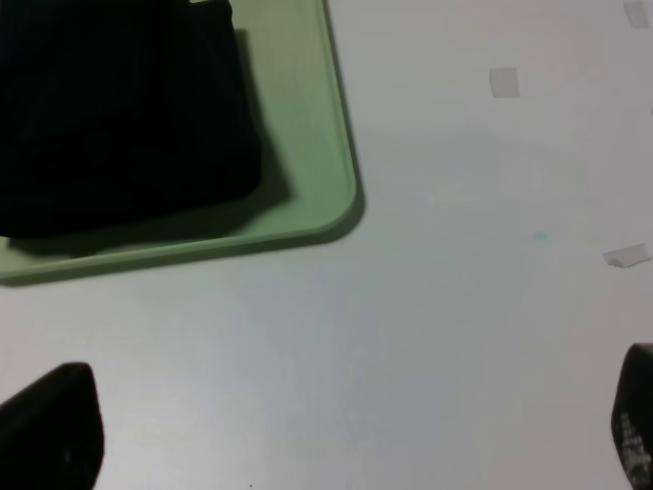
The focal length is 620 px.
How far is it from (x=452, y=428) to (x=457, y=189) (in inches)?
6.27

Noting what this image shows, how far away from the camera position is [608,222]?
1.299 ft

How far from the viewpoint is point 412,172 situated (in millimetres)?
427

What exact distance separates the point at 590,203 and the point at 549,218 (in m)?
0.029

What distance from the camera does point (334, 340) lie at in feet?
1.203

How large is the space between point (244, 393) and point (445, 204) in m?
0.177

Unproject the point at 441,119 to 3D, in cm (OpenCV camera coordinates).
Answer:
(8.4, -8.8, 44.9)

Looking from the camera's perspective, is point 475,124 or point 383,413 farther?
point 475,124

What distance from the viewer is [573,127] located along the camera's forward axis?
43.8 centimetres

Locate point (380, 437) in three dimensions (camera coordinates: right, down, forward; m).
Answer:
(0.030, 0.105, 0.336)

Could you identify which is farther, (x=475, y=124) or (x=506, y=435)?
(x=475, y=124)

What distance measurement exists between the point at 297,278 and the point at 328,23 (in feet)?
0.772

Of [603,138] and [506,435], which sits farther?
[603,138]

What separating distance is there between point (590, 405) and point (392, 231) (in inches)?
6.00

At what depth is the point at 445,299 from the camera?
37.6 centimetres

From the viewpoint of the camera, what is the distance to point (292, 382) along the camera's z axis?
1.164 ft

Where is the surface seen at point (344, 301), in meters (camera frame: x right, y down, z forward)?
(0.012, 0.037, 0.379)

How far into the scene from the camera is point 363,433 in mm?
338

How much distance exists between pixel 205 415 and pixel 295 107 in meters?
0.232

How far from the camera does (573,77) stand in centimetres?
46.2

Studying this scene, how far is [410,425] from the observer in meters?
0.338
